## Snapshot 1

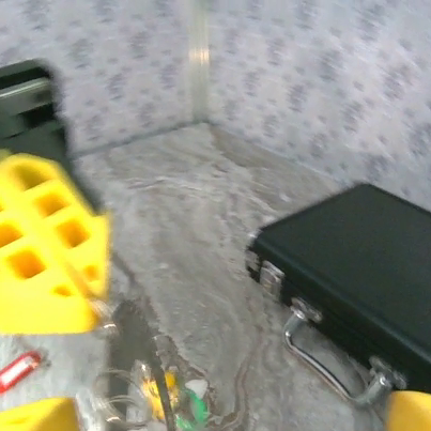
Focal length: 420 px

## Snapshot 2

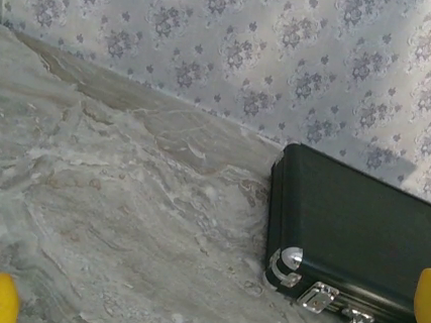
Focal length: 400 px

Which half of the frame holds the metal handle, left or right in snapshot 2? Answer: right
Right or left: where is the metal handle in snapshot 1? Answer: right
